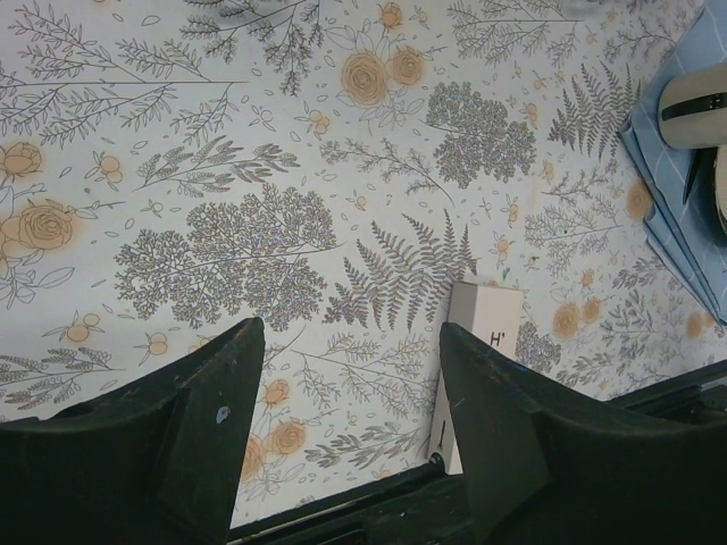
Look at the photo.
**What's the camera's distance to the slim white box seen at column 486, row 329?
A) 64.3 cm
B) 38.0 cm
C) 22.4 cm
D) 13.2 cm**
B) 38.0 cm

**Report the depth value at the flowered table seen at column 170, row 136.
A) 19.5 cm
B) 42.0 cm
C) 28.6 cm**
C) 28.6 cm

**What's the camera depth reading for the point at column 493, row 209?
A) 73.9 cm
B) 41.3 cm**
B) 41.3 cm

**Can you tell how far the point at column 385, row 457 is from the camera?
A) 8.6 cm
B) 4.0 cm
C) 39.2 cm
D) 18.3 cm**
C) 39.2 cm

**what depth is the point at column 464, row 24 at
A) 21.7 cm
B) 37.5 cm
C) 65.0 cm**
B) 37.5 cm

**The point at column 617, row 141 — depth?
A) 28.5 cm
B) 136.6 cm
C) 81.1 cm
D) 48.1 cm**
D) 48.1 cm

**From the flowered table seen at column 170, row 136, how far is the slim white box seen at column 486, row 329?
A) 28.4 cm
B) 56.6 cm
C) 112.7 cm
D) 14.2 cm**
A) 28.4 cm

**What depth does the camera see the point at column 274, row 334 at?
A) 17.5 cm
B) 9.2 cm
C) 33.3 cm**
C) 33.3 cm

